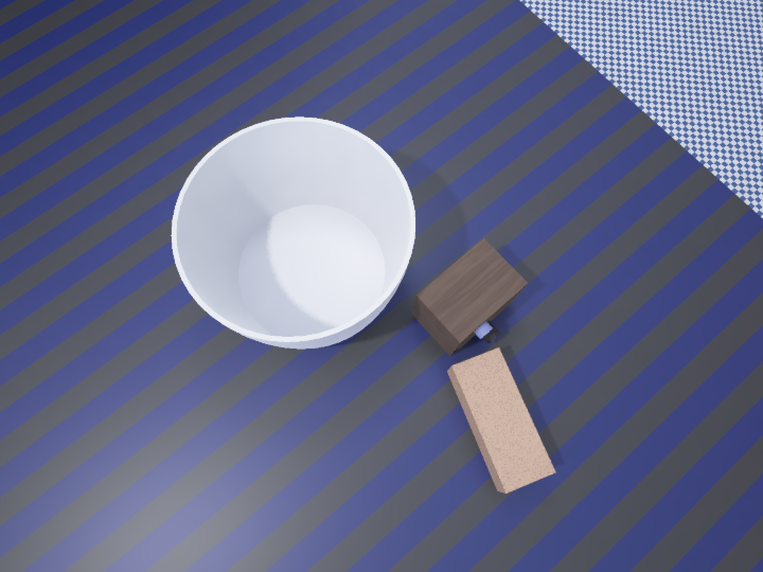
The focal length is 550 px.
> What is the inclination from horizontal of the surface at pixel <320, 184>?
78 deg.
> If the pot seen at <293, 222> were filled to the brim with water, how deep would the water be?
14.4 centimeters.
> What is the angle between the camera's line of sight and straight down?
17 deg.
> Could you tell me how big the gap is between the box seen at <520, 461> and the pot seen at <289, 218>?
9.4 centimeters.
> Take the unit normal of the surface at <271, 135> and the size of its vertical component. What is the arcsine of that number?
3 deg.
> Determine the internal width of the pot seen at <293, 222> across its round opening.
22.0 centimeters.
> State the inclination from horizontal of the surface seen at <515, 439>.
0 deg.
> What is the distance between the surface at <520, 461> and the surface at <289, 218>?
38.2 centimeters.
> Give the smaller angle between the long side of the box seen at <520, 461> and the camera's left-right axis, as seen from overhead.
69 deg.
